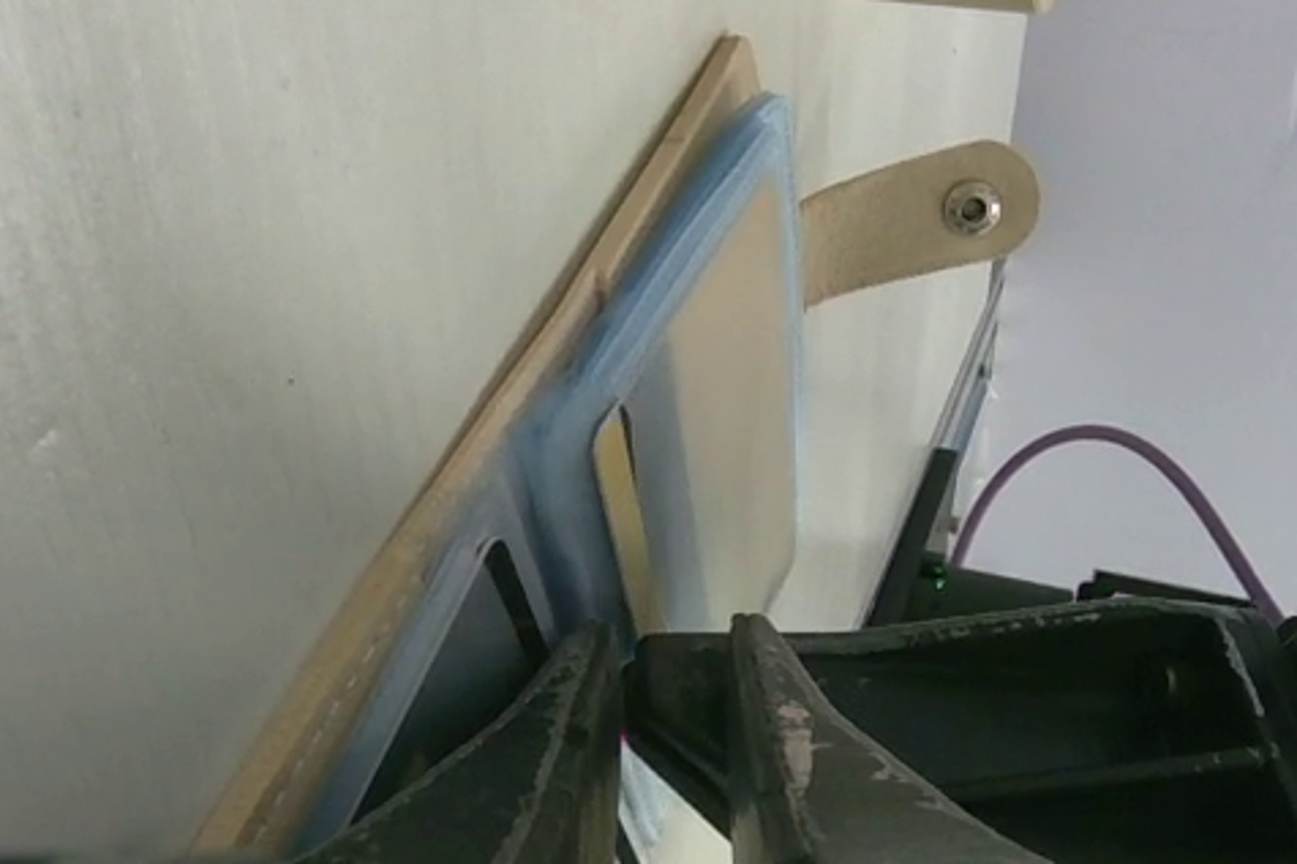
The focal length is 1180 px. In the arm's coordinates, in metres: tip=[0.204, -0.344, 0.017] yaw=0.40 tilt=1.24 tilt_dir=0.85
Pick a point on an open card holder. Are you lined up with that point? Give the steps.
Open card holder: pixel (709, 380)
Where the gripper would land if it went straight down: (570, 618)
Gap right in the image ≈ 0.027 m
Gap up in the image ≈ 0.025 m
Image right, in the arm's axes = (cos(yaw), sin(yaw)) = (cos(0.40), sin(0.40)) = (0.921, 0.389)
Image up, in the arm's axes = (-sin(yaw), cos(yaw)) = (-0.389, 0.921)
Move = gap right · image right + gap up · image up = 0.027 · (0.921, 0.389) + 0.025 · (-0.389, 0.921) = (0.015, 0.034) m
Goal = tip + move = (0.204, -0.344) + (0.015, 0.034) = (0.219, -0.310) m
Length of the move = √(0.015² + 0.034²) = 0.037 m
Lined up (within 0.02 m)? 0.037 ≥ 0.02, so no
